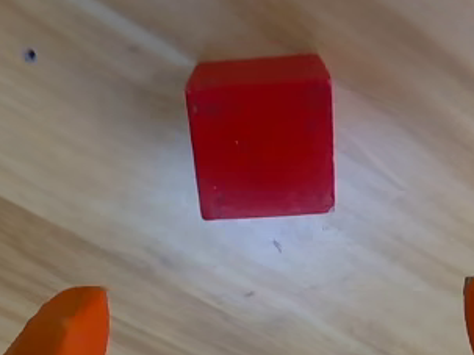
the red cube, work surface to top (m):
0.042
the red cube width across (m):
0.039
